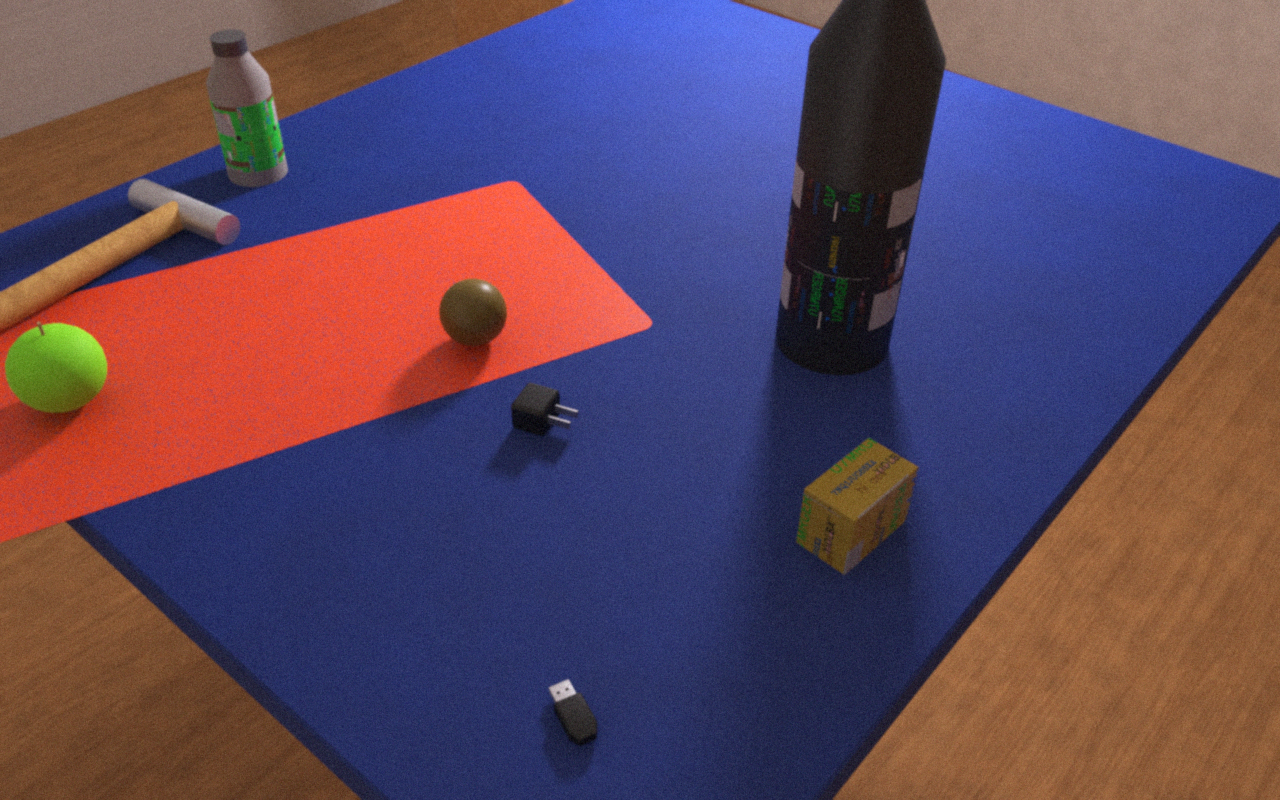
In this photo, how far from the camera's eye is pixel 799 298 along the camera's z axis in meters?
0.82

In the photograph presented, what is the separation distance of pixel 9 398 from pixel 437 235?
0.36 metres

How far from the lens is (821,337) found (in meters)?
0.83

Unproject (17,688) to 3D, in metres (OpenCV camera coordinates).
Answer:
(-0.959, 0.445, 1.741)

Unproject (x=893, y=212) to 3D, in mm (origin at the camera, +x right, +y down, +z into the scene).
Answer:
(171, -127, 763)

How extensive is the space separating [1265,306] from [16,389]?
2595 mm

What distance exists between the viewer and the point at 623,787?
586 millimetres

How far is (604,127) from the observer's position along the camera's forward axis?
114.9 cm

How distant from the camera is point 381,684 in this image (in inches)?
24.88

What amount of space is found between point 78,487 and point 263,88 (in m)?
0.42

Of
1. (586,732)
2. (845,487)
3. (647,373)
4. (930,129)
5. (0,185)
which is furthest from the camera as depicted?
(0,185)

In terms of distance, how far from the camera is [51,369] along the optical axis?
76.4 cm

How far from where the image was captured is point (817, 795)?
0.58 metres

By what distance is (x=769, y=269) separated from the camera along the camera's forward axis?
0.96 meters

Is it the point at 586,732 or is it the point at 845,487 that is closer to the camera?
the point at 586,732

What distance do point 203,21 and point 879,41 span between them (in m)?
3.19

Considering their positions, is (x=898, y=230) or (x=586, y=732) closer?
(x=586, y=732)
